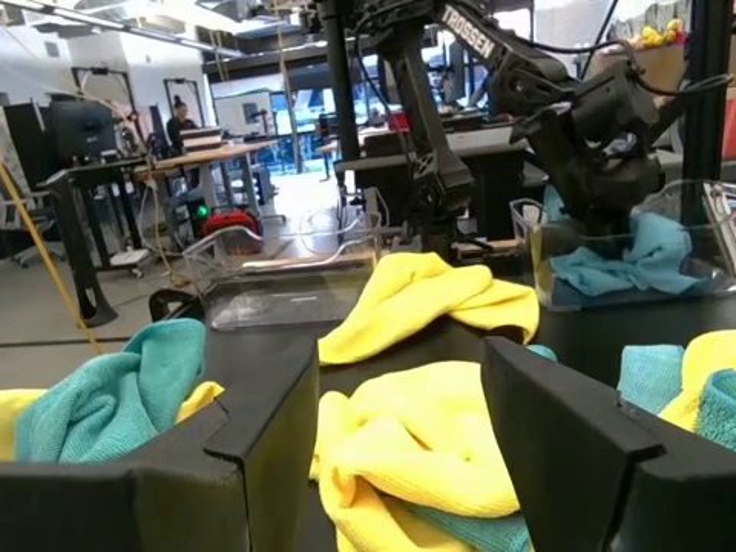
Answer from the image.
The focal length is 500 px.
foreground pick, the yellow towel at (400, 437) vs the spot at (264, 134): The yellow towel at (400, 437)
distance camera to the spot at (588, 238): 56 centimeters
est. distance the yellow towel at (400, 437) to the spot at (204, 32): 592 centimeters
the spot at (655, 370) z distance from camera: 36 centimeters
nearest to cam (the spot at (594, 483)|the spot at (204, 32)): The spot at (594, 483)
